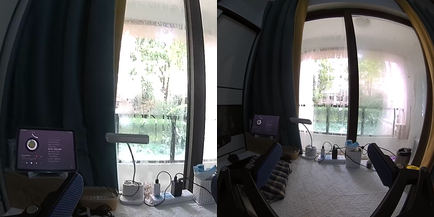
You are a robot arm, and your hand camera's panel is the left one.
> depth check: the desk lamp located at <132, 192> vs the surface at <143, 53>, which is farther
the surface at <143, 53>
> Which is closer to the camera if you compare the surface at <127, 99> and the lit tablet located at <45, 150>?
the lit tablet located at <45, 150>
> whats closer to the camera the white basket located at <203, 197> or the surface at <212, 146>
the white basket located at <203, 197>
